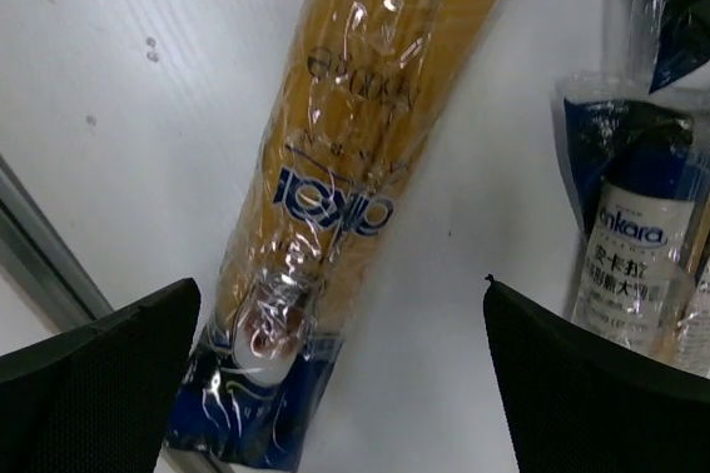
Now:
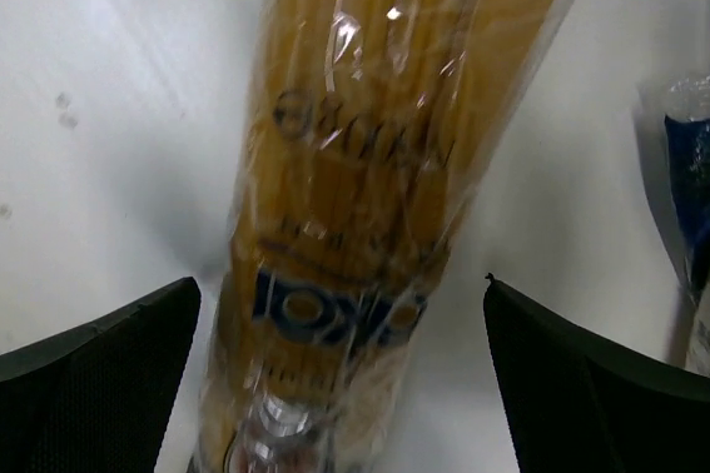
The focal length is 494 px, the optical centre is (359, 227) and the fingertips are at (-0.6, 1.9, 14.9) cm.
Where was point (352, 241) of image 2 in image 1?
[348, 152]
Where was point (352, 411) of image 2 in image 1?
[332, 285]
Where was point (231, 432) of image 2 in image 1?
[243, 293]
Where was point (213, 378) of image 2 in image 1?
[235, 254]
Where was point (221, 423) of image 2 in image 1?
[237, 286]
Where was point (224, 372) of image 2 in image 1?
[246, 244]
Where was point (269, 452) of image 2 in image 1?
[271, 309]
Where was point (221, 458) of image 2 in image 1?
[232, 316]
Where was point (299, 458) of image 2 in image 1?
[290, 318]
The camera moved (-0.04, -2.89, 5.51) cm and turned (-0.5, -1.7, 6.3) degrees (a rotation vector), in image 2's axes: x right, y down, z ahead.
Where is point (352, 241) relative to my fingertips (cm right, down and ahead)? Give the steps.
Same point in image 1: (348, 152)
Lens distortion: small
Corrected for the turn = (348, 152) rotated by (0.5, 1.7, -6.3) degrees = (354, 148)
Parallax in y = 148 - 241 = -93 px
Pixels from centre = 148 - 227 = -79 px
Depth = (focal length × move down - pixels from centre × move ahead) / parallax = (494 × (-2.89) - (-79) × 5.51) / (-93) = (-1427.66 - (-435.29)) / (-93) = -992.37 / (-93) = 10.7 cm
Right of the camera = (x - centre x) × depth / focal length = (352 - 359) × 10.7 / 494 = -0.2 cm
Down from the camera = (y - centre y) × depth / focal length = (241 - 227) × 10.7 / 494 = 0.3 cm
Offset = (right, down, depth) - fingertips = (-0.2, 0.3, 10.7) - (-0.6, 1.9, 14.9) = (0.4, -1.6, -4.2) cm
Between the fingers? no
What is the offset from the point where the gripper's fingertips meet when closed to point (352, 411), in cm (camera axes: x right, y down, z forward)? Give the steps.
Same point in image 1: (332, 285)
Lens distortion: small
Corrected for the turn = (332, 285) rotated by (0.5, 1.7, -6.3) degrees = (353, 282)
Parallax in y = 282 - 411 = -129 px
Pixels from centre = 282 - 227 = 55 px
Depth = (focal length × move down - pixels from centre × move ahead) / parallax = (494 × (-2.89) - 55 × 5.51) / (-129) = (-1427.66 - 303.05) / (-129) = -1730.71 / (-129) = 13.4 cm
Right of the camera = (x - centre x) × depth / focal length = (352 - 359) × 13.4 / 494 = -0.2 cm
Down from the camera = (y - centre y) × depth / focal length = (411 - 227) × 13.4 / 494 = 5.0 cm
Offset = (right, down, depth) - fingertips = (-0.2, 5.0, 13.4) - (-0.6, 1.9, 14.9) = (0.4, 3.1, -1.5) cm
Between the fingers? maybe
